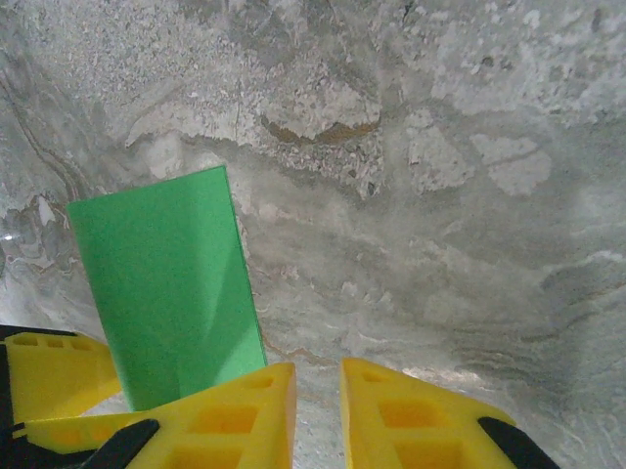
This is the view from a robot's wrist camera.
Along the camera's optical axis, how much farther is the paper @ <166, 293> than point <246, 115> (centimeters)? 4.6 cm
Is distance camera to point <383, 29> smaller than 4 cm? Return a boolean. false
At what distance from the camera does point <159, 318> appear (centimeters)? 17.4 cm
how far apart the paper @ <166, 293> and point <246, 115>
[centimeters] 9.0 cm
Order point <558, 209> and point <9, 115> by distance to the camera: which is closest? point <558, 209>
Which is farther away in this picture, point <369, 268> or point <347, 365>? point <369, 268>
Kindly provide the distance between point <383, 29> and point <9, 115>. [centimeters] 25.0 cm
